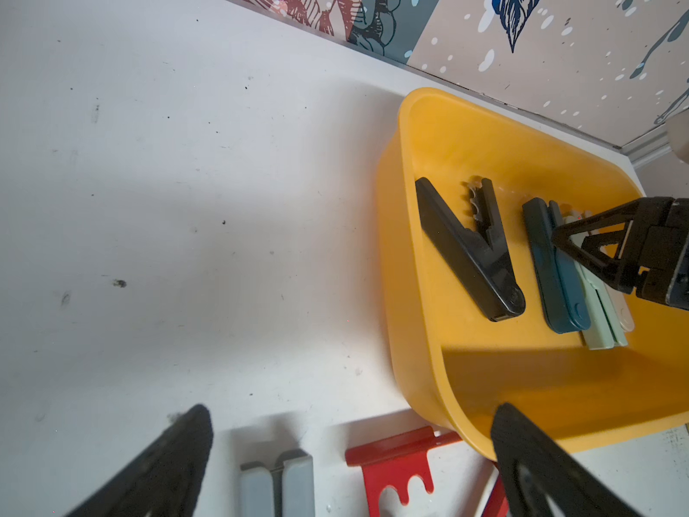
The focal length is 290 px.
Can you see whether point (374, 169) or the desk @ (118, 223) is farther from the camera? point (374, 169)
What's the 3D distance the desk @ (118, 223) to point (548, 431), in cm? 29.3 cm
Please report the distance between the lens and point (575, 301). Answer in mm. 289 mm
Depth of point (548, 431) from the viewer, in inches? 7.2 in
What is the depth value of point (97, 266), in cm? 16.7 cm
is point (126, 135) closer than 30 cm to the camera yes
